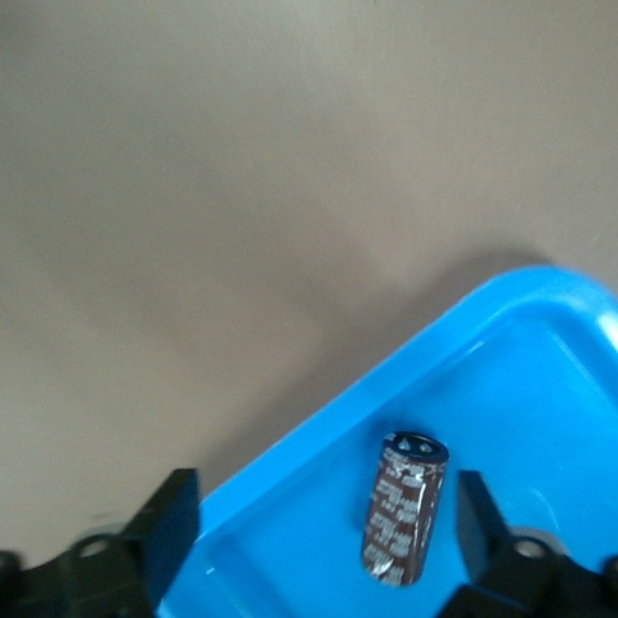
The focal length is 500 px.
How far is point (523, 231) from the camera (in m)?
0.21
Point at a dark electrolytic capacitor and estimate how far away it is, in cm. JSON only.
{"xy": [412, 460], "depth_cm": 20.2}
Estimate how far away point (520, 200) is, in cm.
20.6
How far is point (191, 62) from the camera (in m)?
0.22
